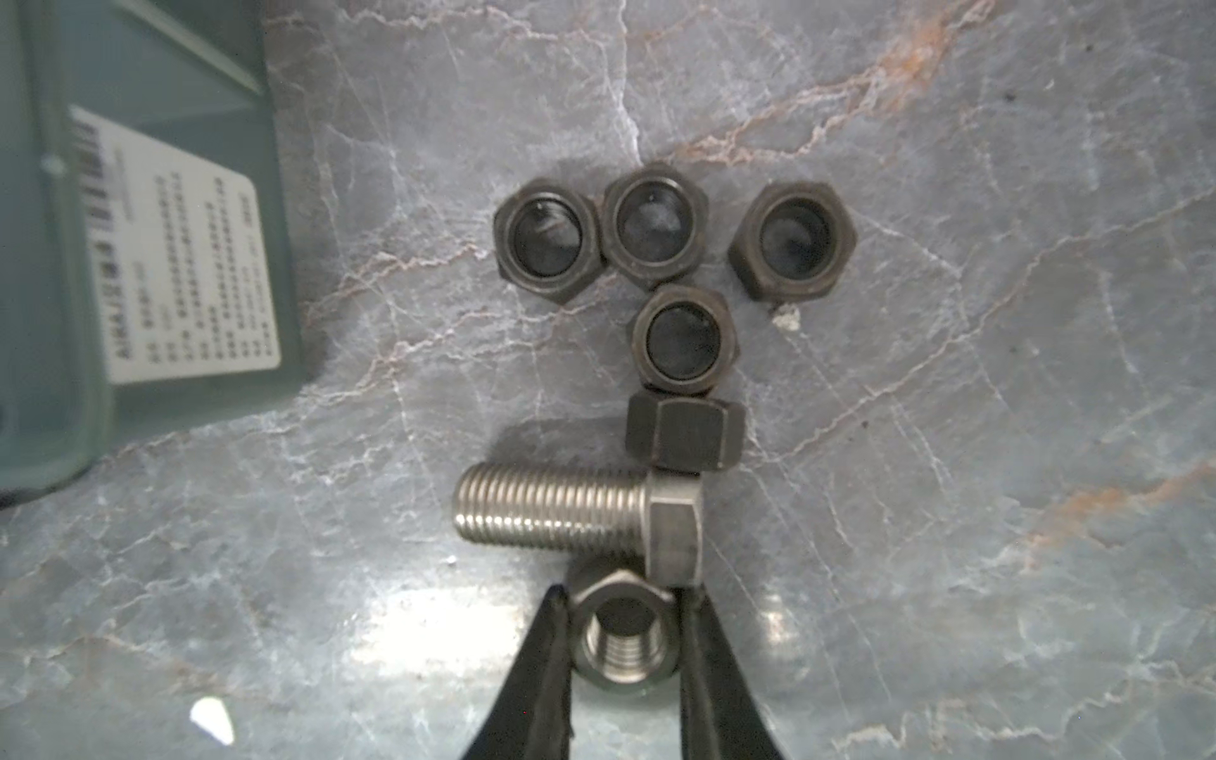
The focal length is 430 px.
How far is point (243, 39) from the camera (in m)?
0.086
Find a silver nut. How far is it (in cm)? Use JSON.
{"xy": [622, 613], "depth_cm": 9.3}
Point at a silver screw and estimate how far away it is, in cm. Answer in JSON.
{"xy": [517, 505], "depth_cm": 8.5}
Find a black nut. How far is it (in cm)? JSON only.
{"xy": [795, 239], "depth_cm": 9.2}
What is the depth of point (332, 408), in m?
0.099
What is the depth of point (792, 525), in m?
0.096
